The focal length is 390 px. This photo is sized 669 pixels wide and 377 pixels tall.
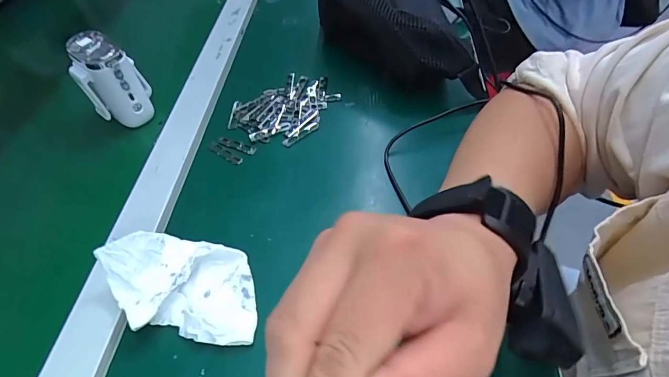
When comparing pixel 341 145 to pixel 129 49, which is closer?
pixel 341 145

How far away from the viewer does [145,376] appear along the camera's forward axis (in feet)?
0.873

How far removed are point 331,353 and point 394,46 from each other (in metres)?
0.345

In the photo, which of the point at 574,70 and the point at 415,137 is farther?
the point at 415,137

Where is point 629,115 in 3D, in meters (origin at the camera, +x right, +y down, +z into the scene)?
(0.179, -0.044, 0.239)

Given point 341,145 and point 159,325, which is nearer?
point 159,325

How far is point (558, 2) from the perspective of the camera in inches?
29.21

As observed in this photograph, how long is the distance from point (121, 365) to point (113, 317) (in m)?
0.035

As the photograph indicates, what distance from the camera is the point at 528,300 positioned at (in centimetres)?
20.3

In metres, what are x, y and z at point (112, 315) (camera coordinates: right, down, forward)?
(-0.163, 0.093, 0.289)

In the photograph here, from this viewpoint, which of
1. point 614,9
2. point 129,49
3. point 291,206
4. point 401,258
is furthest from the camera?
point 129,49

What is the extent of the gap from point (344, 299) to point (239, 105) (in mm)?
344

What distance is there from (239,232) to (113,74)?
7.98 inches

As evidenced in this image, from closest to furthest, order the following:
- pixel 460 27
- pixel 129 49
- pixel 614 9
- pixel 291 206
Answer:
pixel 291 206, pixel 460 27, pixel 614 9, pixel 129 49

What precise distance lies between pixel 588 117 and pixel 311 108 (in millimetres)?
252

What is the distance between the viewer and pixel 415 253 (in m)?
0.134

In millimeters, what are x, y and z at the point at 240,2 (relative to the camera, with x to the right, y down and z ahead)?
(-141, -277, 579)

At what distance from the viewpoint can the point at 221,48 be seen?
503mm

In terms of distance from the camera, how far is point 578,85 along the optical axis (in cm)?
27.9

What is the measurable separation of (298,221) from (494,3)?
754mm

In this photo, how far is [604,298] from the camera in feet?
0.667

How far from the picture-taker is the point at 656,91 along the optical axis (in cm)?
22.9

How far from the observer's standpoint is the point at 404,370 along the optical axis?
12.9 cm
